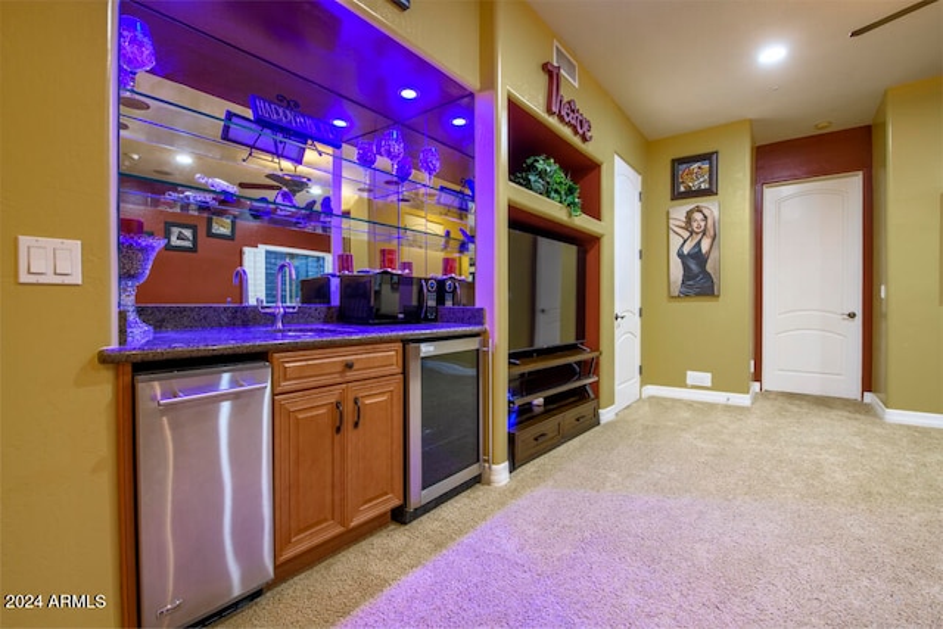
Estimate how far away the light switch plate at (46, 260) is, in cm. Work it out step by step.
Edges: (17, 260), (82, 260)
Physical span ≈ 17.1 cm
Span in pixels = 82 - 17 = 65 px
Focal length ≈ 410 px
Depth = focal length × physical span / span in pixels = 410 × 17.1 / 65 = 107.9 cm
